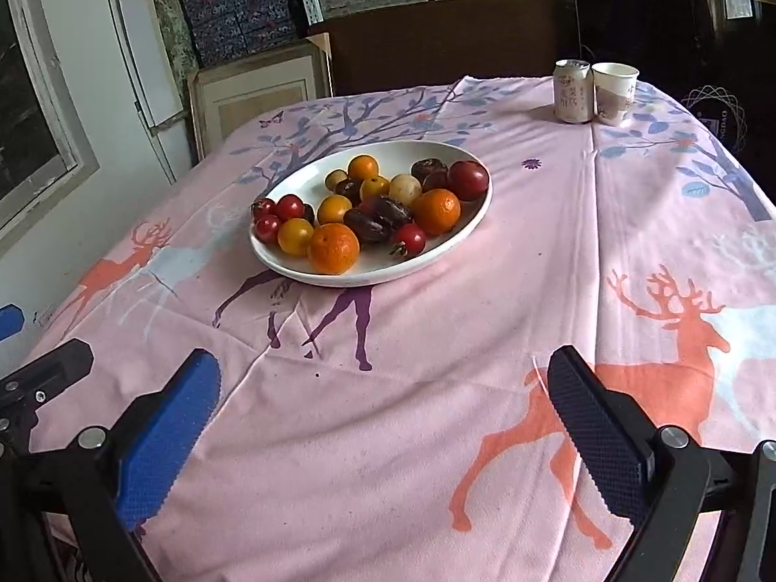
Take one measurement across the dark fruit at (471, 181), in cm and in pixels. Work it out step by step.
True span ≈ 3.9 cm
Edges: (448, 181), (489, 181)
Apparent span = 489 − 448 = 41 px
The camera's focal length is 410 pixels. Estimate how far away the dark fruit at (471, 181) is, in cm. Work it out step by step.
Depth = focal length × true span ÷ apparent span = 410 × 3.9 ÷ 41 = 39.0 cm
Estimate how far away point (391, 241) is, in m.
0.37
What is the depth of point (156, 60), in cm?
139.0
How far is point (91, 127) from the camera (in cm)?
116.2
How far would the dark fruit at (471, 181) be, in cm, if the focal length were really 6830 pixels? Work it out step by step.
Depth = focal length × true span ÷ apparent span = 6830 × 3.9 ÷ 41 = 649.7 cm
